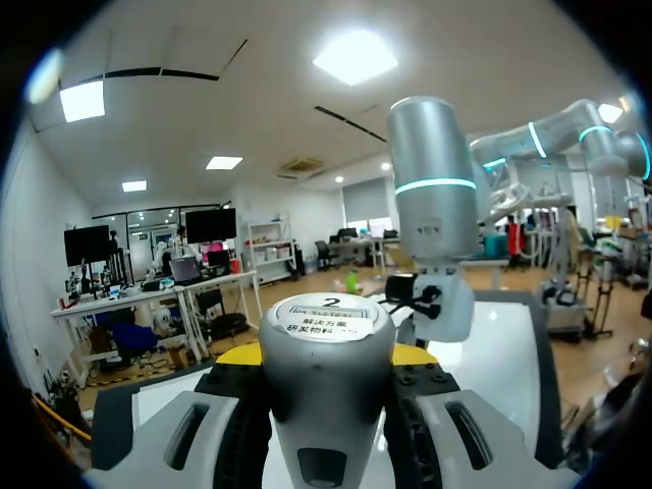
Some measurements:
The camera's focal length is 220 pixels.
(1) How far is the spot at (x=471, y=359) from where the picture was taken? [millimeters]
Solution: Approximately 324 mm
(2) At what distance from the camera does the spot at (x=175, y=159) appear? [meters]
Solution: Approximately 2.763 m
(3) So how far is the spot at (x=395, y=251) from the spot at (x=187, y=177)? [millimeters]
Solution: Approximately 4506 mm
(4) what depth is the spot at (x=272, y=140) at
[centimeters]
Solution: Approximately 302.2 cm
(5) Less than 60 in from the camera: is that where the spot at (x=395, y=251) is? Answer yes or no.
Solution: No
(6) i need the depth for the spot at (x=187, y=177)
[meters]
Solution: Approximately 3.679 m
